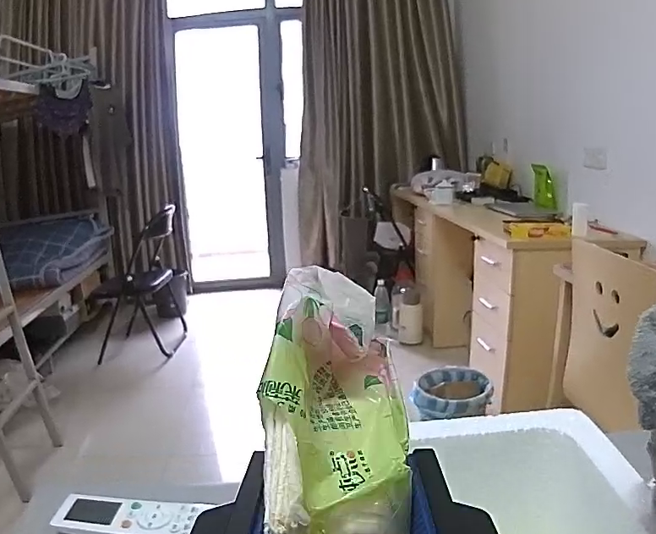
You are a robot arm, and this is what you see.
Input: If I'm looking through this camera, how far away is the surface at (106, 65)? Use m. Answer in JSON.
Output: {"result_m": 3.143}
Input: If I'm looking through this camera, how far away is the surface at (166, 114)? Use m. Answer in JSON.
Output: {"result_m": 3.329}
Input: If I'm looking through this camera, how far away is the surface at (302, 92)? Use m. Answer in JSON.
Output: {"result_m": 3.461}
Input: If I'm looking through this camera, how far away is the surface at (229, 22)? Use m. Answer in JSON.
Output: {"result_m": 3.350}
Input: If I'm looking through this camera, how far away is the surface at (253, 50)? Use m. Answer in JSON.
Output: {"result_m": 3.423}
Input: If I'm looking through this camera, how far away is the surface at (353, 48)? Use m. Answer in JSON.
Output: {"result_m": 3.264}
